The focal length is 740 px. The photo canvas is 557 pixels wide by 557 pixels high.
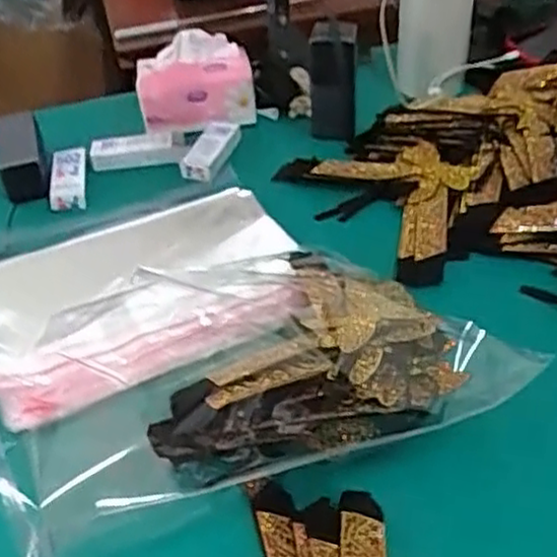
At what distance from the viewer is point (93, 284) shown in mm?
744

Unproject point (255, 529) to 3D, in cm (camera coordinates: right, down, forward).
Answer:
(-1.7, 18.2, 53.3)

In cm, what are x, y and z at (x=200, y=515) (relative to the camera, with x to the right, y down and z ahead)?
(-5.8, 17.7, 55.1)

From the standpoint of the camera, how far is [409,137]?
91.1 centimetres

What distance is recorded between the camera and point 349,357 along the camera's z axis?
1.714 ft

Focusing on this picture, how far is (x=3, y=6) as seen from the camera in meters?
2.10

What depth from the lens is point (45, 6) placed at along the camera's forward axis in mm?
2141

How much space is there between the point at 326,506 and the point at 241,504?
6.3 cm

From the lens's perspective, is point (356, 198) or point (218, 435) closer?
point (218, 435)

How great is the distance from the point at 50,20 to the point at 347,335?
6.157 ft

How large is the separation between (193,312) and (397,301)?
21.1 cm

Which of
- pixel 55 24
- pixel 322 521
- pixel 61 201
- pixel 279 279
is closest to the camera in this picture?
pixel 322 521

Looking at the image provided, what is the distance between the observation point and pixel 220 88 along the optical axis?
38.14 inches

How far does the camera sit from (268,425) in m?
0.55

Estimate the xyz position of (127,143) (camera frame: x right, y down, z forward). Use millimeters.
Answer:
(-189, -169, 942)

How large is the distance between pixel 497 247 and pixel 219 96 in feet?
1.37

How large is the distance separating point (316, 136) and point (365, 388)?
0.53 m

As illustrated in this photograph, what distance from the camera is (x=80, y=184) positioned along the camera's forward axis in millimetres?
876

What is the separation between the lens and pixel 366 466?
1.891 ft

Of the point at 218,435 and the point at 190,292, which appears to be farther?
the point at 190,292

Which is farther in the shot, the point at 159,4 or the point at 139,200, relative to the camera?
the point at 159,4

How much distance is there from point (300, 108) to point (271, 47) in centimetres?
20.6

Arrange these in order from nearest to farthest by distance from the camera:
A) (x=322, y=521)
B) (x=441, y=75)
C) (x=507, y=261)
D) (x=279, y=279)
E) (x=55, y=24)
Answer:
(x=322, y=521) < (x=279, y=279) < (x=507, y=261) < (x=441, y=75) < (x=55, y=24)
